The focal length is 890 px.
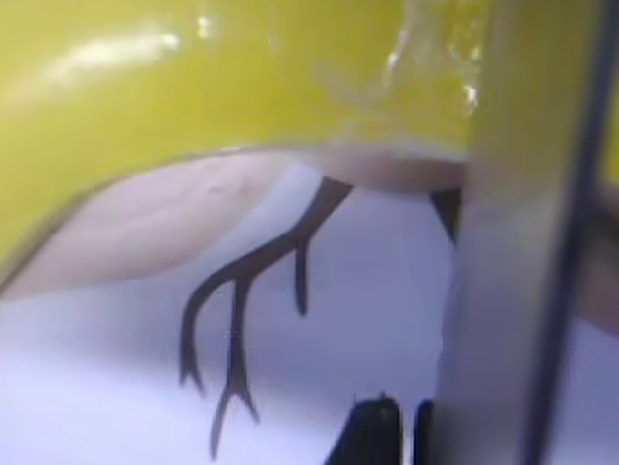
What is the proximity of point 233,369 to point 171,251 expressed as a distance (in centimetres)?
2.5

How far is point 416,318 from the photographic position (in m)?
0.16

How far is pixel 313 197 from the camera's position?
0.16 metres

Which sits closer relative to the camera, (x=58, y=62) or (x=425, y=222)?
(x=58, y=62)

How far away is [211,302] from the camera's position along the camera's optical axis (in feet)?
0.54

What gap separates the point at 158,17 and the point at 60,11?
13 millimetres

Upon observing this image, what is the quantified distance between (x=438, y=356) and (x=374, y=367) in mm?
12

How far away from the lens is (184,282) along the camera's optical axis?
0.16m

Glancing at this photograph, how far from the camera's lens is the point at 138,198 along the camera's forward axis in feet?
0.52

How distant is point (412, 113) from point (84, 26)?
0.148 ft

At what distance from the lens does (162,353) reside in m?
0.17

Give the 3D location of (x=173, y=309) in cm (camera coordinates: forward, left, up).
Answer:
(16.4, 2.4, -1.4)

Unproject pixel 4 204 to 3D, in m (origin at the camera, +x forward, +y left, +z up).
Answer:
(0.131, 0.043, 0.004)

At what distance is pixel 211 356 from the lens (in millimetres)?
166

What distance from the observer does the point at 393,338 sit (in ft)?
0.54

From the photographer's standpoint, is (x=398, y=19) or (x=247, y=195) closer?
(x=398, y=19)
